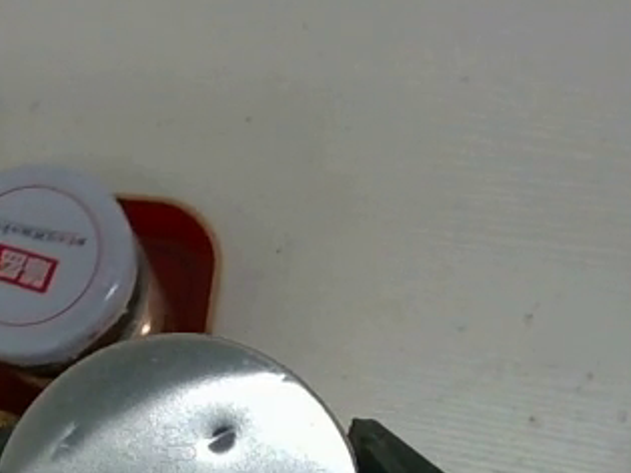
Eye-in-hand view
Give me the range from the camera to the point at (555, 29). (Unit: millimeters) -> approx. 380 millimeters
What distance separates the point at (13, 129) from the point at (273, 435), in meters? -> approx. 0.287 meters
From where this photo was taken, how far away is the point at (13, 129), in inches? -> approx. 14.1 inches
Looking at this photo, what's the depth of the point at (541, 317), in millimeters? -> approx. 324 millimeters
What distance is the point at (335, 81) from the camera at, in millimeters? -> approx. 369 millimeters
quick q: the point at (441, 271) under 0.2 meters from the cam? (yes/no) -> no
